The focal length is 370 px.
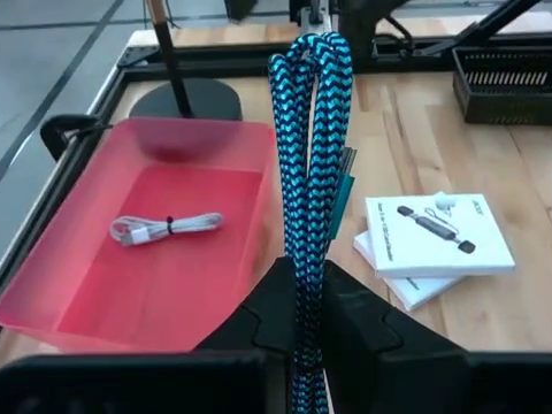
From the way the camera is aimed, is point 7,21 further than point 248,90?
Yes

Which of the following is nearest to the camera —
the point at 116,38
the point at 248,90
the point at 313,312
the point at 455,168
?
the point at 313,312

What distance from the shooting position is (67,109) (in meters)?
2.067

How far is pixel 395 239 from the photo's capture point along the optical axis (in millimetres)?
342

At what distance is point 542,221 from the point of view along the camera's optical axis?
38.6cm

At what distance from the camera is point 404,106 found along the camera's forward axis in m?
0.522

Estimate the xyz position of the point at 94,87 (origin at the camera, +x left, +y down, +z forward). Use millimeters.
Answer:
(1080, -709, 2196)

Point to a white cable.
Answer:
(167, 228)

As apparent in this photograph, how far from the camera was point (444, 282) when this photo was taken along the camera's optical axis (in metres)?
0.335

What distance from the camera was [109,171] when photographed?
0.419 meters

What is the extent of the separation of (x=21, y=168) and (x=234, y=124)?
5.982 ft

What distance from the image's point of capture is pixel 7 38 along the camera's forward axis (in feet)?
8.855

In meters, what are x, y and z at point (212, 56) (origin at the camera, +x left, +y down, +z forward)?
(0.107, -0.250, 0.620)

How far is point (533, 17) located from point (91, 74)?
2.349 m

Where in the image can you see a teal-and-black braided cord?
(309, 173)

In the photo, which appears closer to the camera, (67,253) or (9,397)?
(9,397)

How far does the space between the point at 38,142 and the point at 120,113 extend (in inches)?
67.32

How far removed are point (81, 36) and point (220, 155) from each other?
2826mm

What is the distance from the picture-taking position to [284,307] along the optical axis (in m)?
0.073
